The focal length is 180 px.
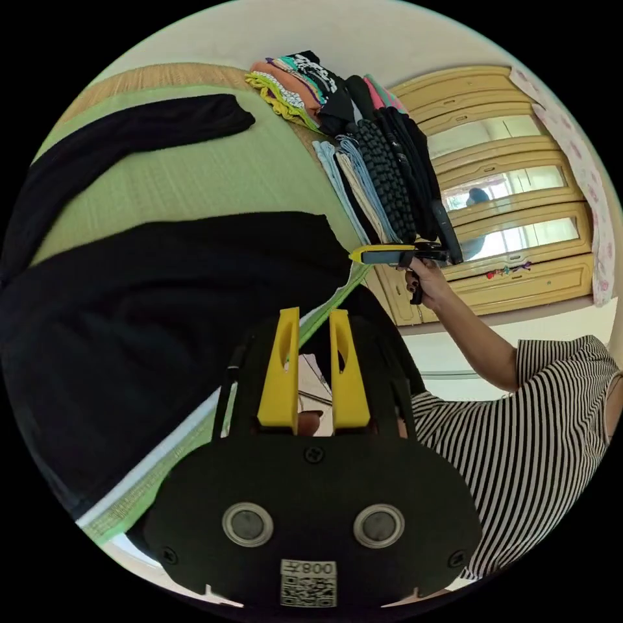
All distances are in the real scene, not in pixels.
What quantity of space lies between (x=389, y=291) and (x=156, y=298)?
1.817m

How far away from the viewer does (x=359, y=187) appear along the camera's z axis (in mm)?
494

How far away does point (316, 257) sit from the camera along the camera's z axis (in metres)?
0.401

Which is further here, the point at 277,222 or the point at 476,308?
the point at 476,308

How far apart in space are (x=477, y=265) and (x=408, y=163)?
50.94 inches

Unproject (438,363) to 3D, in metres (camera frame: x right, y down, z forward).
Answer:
(1.390, 0.529, 1.775)

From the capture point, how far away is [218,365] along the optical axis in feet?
0.709

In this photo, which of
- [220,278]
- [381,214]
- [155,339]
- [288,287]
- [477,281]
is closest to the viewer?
[155,339]

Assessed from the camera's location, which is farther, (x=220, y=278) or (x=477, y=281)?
(x=477, y=281)

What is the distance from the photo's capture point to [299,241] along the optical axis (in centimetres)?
37.2

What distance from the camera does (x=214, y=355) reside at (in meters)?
0.215

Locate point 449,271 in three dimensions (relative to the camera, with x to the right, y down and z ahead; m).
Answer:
(1.122, -0.378, 1.276)

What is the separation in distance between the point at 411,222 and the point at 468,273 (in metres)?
1.222

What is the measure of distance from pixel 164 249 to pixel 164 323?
100 mm

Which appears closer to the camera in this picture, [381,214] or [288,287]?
[288,287]

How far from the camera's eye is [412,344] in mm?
1810

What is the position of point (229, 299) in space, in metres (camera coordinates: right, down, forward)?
(-0.125, -0.025, 0.246)

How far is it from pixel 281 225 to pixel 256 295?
0.169 meters

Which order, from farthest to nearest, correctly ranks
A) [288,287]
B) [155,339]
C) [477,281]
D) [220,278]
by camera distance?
1. [477,281]
2. [288,287]
3. [220,278]
4. [155,339]

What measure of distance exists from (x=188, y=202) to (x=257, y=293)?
19.7 centimetres

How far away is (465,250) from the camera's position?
1.142 meters

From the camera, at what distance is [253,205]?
0.306m

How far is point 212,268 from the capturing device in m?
0.233
